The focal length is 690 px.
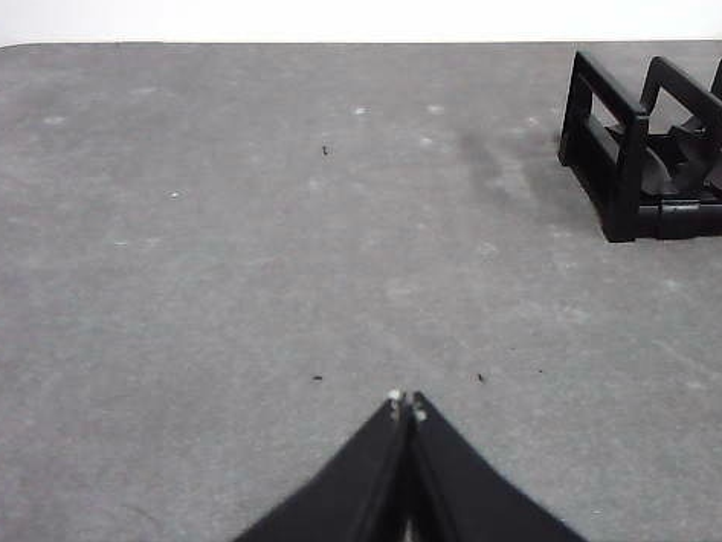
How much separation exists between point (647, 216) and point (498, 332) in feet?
0.436

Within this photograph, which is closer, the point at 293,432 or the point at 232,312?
the point at 293,432

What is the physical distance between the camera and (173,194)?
17.83 inches

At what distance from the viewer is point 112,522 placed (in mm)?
250

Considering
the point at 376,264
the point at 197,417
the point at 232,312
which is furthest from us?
the point at 376,264

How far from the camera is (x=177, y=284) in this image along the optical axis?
371mm

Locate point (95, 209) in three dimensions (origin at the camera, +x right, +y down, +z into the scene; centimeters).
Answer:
(-16.2, -3.7, 43.8)

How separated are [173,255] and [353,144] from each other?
0.600 feet

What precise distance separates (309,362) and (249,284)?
0.071 m

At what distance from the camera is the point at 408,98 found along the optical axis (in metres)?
0.603

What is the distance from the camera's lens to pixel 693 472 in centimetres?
26.1

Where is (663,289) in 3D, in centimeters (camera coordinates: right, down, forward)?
(16.1, 1.0, 36.1)

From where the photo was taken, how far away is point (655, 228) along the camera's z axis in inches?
15.75

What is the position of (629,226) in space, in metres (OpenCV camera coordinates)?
(0.157, -0.026, 0.398)

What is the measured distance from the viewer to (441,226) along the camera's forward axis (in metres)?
0.418

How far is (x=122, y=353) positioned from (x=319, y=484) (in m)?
0.253

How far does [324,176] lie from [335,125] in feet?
0.292

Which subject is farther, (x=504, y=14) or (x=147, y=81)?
(x=504, y=14)

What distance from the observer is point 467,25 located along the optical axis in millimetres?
749

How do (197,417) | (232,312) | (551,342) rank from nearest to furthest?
1. (197,417)
2. (551,342)
3. (232,312)

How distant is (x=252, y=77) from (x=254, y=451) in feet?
1.474

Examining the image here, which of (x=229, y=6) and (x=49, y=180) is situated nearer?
(x=49, y=180)

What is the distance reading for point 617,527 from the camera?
0.795 feet
